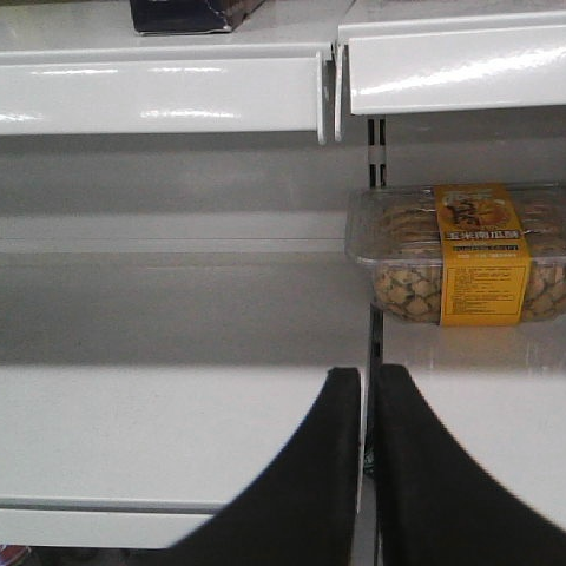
> Tell me whether the yellow label @ x=486, y=254 sits left of the fingers.
No.
> find the forward offset of the yellow label @ x=486, y=254 from the fingertips along the gripper's pointing direction
Answer in a sentence.
The gripper's remaining advance to be level with the yellow label @ x=486, y=254 is 14.1 in.
